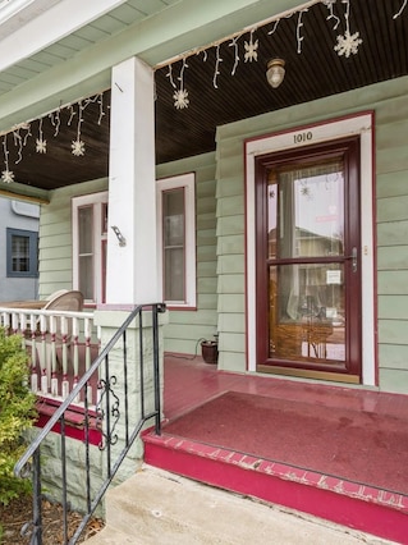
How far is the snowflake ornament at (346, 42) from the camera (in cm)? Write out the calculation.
Edges: (335, 44), (361, 44)
Real size: about 15.0 cm
Size in the image = 361 - 335 = 26 px
Focal length: about 380 px
Depth = focal length * real size / size in the image = 380 * 15.0 / 26 = 219.2 cm
